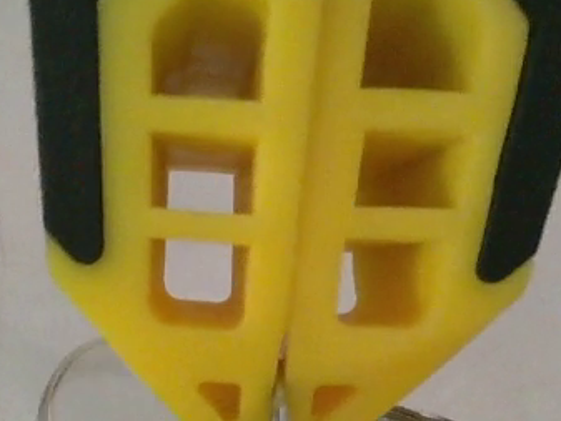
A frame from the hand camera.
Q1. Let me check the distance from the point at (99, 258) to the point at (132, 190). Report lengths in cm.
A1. Around 0.8 cm

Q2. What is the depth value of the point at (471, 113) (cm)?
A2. Around 6.5 cm

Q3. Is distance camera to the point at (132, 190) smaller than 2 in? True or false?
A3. False

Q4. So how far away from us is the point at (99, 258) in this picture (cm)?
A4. Around 6.6 cm

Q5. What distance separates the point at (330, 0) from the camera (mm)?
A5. Around 61 mm

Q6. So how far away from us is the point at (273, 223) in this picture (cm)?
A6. Around 6.6 cm

